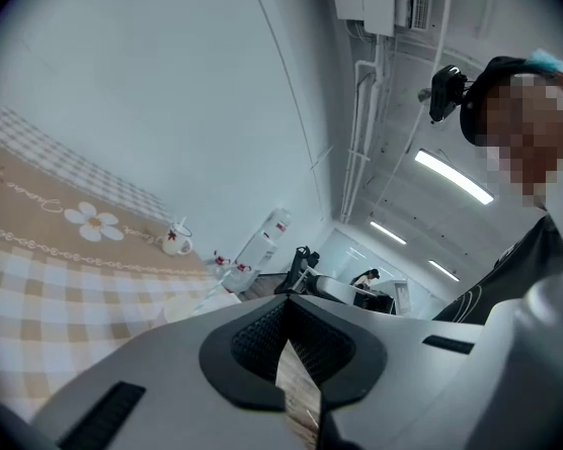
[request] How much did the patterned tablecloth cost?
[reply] I can't tell its price from the photo.
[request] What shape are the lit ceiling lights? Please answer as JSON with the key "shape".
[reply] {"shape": "long, narrow bars"}
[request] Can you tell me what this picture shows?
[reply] A tilted wide-angle view from a gripper shows a table with a checked, flower-patterned cloth beside a pale wall, with a person in dark clothing at the right and ceiling lights in the room beyond.
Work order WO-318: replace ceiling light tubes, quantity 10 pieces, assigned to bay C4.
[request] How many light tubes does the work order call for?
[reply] The work order calls for 10 pieces.
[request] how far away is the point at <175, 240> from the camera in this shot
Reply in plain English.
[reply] That's 1.4 feet.
